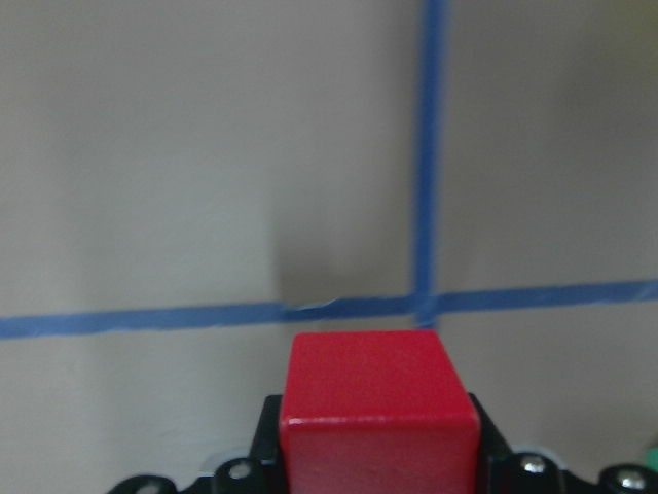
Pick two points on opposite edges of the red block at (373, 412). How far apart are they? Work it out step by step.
Physical size ~ 5.0 cm
Opposite edges: (282, 412), (475, 412)
Size in the image = 475 - 282 = 193 px
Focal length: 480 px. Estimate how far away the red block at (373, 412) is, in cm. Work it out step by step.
Distance = focal length * physical size / size in the image = 480 * 5.0 / 193 = 12.4 cm
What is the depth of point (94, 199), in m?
0.205
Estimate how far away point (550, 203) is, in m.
0.214
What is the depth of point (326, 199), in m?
0.209
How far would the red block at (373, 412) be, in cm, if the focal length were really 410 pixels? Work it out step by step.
Distance = focal length * physical size / size in the image = 410 * 5.0 / 193 = 10.6 cm
